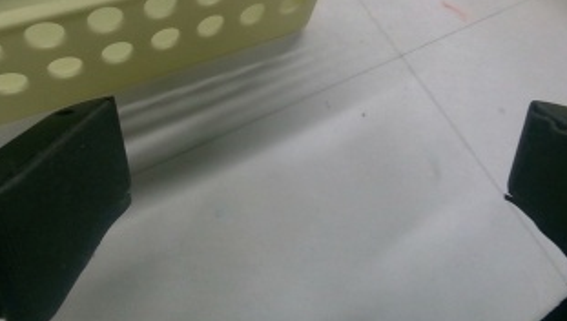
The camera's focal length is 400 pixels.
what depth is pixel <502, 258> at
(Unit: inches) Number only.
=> 5.5
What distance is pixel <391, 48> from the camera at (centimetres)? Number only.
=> 16.7
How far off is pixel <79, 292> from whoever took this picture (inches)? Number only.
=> 4.6
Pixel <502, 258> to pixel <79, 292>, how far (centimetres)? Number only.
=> 13.9
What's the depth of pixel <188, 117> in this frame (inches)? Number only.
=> 5.6
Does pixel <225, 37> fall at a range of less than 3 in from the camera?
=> No
